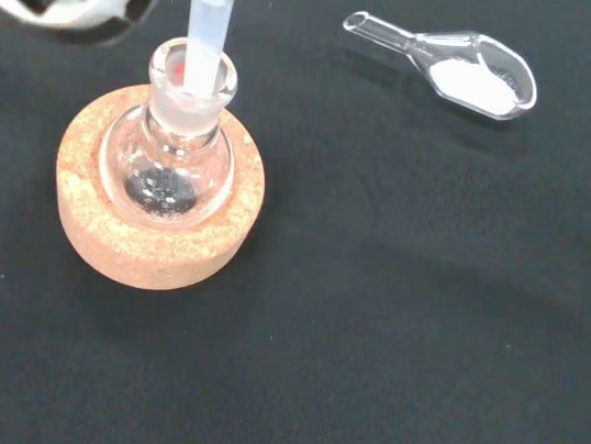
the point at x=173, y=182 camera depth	0.242 meters.
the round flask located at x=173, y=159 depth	0.234 meters.
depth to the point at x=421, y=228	0.316 meters.
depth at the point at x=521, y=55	0.382 meters.
